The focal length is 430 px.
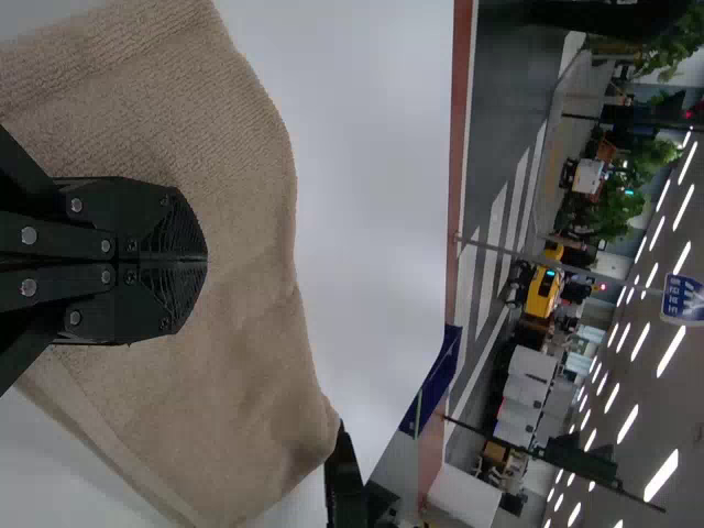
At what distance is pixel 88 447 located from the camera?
0.247 m

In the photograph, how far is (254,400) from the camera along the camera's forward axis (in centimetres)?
33.2

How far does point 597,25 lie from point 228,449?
4514 mm

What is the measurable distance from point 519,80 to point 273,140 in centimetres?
460.6

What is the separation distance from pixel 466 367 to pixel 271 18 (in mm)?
6169

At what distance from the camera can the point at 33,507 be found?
0.754 ft

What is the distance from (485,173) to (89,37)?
414.1 centimetres

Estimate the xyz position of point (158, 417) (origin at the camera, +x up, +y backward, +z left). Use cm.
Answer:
(-9.8, -26.6, 11.9)

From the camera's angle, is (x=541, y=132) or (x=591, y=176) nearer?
(x=541, y=132)

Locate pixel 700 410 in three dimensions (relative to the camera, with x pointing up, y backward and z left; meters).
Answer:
(-1.794, -5.074, -4.138)

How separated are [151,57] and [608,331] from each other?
10431mm

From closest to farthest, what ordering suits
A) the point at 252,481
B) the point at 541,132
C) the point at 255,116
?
1. the point at 255,116
2. the point at 252,481
3. the point at 541,132

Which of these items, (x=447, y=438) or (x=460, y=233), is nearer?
(x=460, y=233)

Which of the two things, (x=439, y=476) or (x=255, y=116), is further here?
(x=439, y=476)

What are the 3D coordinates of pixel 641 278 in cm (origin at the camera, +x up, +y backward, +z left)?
(-41.8, -936.2, -635.6)

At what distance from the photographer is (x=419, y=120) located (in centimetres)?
50.6

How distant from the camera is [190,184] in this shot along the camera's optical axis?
237mm

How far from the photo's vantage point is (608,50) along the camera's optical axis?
23.666ft

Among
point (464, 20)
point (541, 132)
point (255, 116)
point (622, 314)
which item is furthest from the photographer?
point (622, 314)

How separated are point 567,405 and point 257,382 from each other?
32.916 ft

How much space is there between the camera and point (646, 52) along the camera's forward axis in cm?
718.4

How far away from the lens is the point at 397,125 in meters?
0.464

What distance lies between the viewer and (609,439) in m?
7.489
